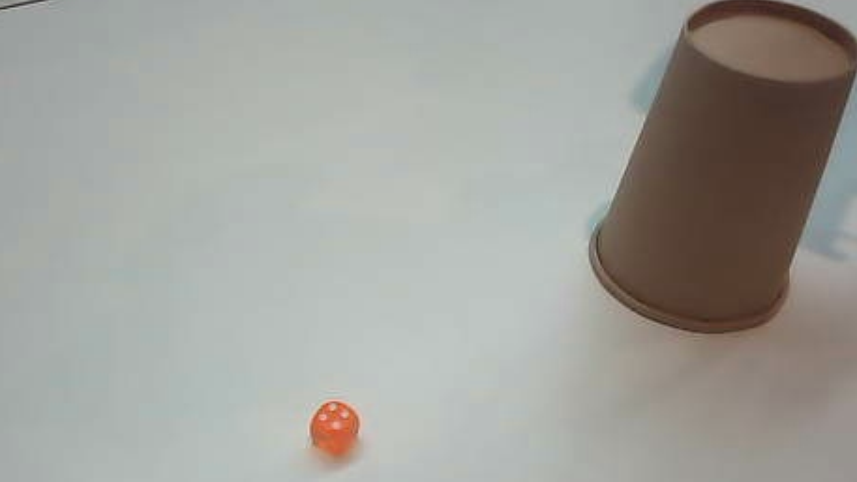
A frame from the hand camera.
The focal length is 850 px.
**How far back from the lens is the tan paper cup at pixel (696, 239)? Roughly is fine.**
Somewhere near 28 centimeters.

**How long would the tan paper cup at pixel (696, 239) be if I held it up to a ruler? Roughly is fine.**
It measures roughly 11 centimeters.

